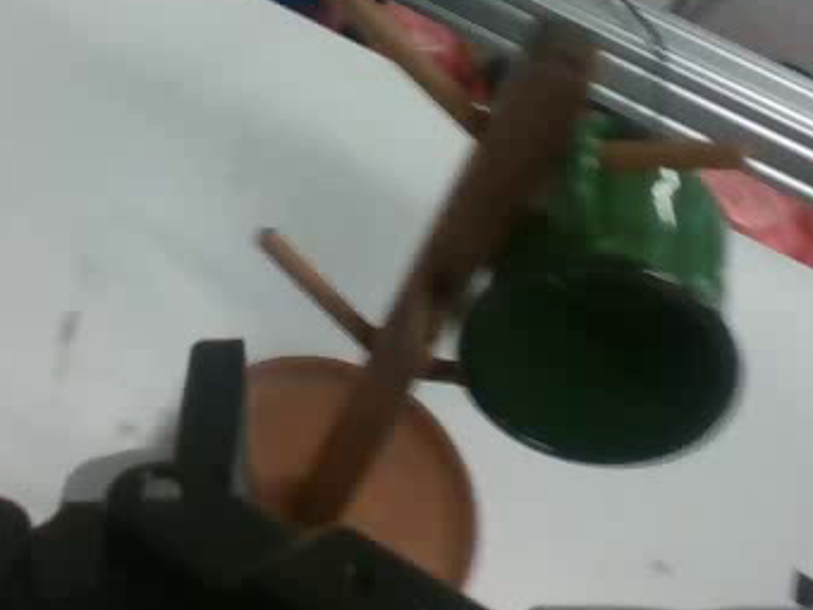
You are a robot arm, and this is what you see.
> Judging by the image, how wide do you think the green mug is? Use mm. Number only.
79
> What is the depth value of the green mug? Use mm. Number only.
475
